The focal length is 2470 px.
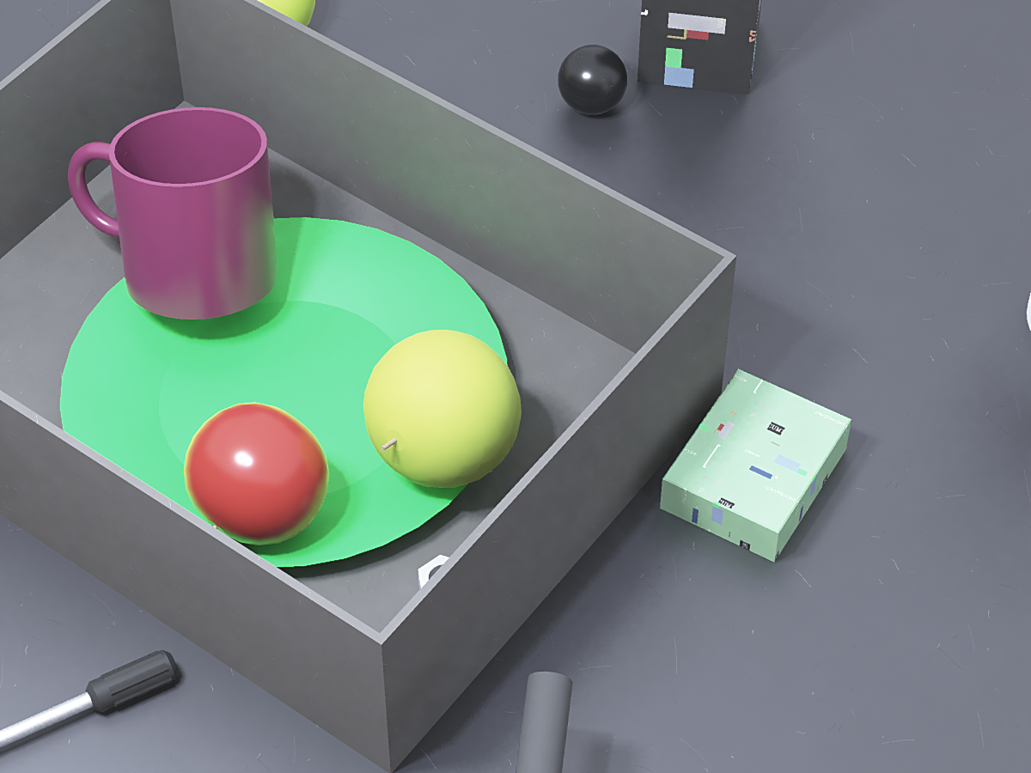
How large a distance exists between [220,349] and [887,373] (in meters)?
0.378

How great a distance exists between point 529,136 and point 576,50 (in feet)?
0.195

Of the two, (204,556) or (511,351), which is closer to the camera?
(204,556)

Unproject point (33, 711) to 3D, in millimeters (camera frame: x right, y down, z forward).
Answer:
(-246, 166, 1260)

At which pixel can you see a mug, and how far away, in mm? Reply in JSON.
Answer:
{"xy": [192, 225], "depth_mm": 1331}

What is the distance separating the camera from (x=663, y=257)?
4.357ft

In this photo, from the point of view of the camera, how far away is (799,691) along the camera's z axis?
49.96 inches

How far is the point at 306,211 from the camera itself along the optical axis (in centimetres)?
147.2

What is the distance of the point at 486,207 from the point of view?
1.401 meters

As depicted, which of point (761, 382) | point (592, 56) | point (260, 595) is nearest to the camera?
point (260, 595)

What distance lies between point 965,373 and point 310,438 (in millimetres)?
383

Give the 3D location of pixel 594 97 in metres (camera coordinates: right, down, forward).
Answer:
(0.048, -0.176, 1.499)

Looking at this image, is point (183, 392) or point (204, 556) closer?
point (204, 556)

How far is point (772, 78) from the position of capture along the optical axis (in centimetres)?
154.8

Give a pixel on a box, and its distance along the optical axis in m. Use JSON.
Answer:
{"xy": [755, 465], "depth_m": 1.324}

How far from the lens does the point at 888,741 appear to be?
49.25 inches

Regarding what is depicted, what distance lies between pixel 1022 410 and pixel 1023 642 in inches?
6.12

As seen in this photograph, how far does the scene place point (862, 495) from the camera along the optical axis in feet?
4.420

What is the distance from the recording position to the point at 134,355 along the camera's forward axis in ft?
4.560
